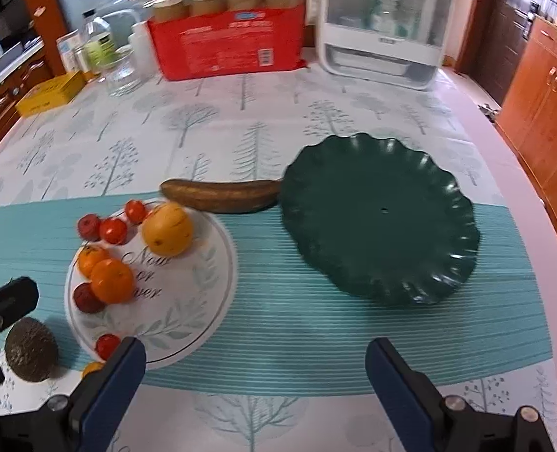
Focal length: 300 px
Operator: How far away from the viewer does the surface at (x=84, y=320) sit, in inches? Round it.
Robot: Depth: 10 inches.
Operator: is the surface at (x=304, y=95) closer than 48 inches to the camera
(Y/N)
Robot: Y
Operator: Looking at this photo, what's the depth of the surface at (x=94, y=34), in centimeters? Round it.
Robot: It's 51 centimeters away.
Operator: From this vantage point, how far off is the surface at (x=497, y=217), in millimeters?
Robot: 347 millimeters from the camera.
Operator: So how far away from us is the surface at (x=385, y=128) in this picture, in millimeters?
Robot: It's roughly 444 millimeters from the lens.
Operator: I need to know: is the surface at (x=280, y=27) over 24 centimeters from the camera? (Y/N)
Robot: Y
